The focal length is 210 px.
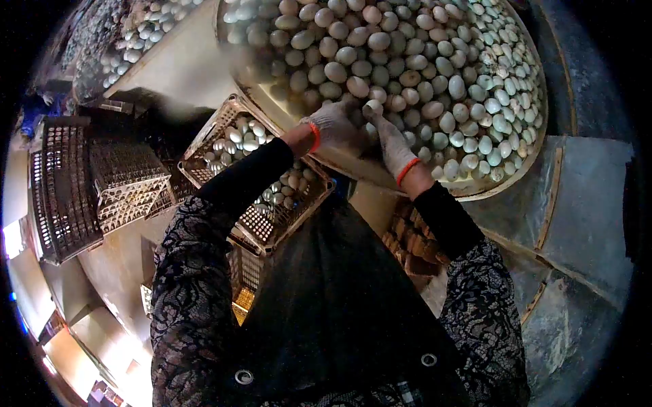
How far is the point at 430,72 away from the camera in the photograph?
1.122 feet

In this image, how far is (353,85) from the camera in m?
0.359

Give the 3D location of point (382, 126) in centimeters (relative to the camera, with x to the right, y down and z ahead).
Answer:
(10.5, -14.4, 33.3)

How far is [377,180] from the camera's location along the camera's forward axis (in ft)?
1.331

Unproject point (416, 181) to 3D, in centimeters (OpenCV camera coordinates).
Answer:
(16.1, -4.6, 32.7)

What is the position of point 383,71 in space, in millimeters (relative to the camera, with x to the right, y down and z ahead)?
(129, -290, 354)

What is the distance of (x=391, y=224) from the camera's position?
130.4cm

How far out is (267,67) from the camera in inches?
13.20

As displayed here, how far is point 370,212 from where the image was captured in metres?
1.321

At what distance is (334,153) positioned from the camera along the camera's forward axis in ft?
1.245

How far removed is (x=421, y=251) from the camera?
39.38 inches

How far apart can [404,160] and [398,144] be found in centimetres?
2.9

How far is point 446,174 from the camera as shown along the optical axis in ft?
1.331
